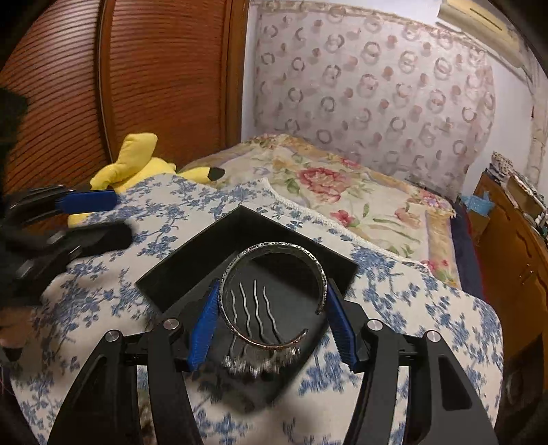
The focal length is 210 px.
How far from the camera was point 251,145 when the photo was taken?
1.183m

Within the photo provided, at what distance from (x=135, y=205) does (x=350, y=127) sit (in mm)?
1874

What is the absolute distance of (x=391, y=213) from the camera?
84.2cm

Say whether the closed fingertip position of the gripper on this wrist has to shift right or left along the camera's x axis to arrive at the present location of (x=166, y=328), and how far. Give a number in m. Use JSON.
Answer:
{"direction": "left", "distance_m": 0.045}

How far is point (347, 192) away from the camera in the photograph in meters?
0.927

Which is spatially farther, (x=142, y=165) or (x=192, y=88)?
(x=192, y=88)

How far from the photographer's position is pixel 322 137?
1845 millimetres

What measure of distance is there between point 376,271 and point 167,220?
28.6 cm

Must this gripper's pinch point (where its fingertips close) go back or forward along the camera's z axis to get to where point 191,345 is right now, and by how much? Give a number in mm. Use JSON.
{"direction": "back", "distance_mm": 60}

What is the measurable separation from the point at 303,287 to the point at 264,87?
2166mm

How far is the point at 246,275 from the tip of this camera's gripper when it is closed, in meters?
0.091

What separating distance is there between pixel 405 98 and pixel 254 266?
1.914 meters

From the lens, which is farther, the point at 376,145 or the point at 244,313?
the point at 376,145

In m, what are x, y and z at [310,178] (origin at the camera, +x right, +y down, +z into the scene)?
(0.183, -0.256, 1.000)

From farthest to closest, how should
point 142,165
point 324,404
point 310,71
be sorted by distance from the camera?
point 310,71 > point 142,165 > point 324,404

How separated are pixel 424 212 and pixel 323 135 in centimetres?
129.2

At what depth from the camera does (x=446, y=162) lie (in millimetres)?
1342

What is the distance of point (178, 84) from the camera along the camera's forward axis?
2.407ft

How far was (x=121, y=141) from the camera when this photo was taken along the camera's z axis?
2.043ft

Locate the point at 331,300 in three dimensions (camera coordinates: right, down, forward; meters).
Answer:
(0.029, 0.035, 0.099)

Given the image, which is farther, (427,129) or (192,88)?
(427,129)

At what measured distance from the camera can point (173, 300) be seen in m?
0.176

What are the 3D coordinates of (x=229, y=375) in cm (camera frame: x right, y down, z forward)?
(-3.5, 11.7, 13.9)

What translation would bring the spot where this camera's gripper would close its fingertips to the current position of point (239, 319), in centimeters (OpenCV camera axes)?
(-3.1, 4.3, 4.8)

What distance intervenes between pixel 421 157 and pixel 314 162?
45.46 inches

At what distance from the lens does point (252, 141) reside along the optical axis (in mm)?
1221

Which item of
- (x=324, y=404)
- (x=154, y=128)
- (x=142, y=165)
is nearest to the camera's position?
(x=324, y=404)
